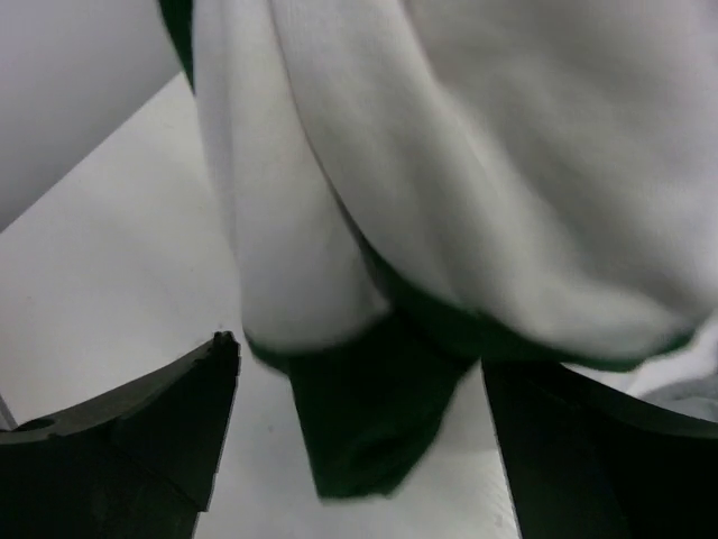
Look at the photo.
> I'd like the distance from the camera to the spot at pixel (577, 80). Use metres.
0.07
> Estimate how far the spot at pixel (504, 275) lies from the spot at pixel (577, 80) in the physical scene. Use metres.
0.03
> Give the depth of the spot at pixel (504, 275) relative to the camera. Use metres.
0.07
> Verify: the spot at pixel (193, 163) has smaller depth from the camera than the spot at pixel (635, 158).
no
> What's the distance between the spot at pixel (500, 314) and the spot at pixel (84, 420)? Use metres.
0.07
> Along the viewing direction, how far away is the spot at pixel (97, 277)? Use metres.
0.39
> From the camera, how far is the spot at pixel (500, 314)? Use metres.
0.08
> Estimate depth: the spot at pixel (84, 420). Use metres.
0.08
